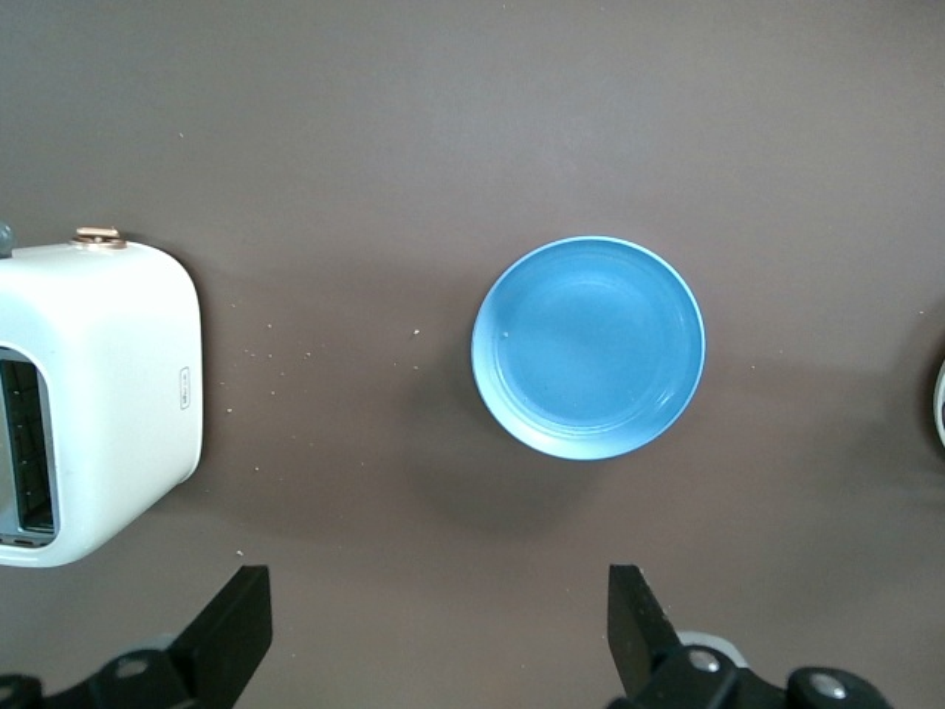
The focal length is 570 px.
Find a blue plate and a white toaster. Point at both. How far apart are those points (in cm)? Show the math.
Blue plate: pixel (588, 333), depth ~ 50.5 cm
White toaster: pixel (99, 310), depth ~ 38.7 cm
Gap in the image plane ~ 35.6 cm
Depth gap = 50.5 - 38.7 = 11.8 cm
Straight-line distance = sqrt(gap in the image plane**2 + depth gap**2) = sqrt(35.6**2 + 11.8**2) = 37.5 cm
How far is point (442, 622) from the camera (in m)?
0.605
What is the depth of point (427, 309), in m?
0.513
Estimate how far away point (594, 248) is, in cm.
47.4
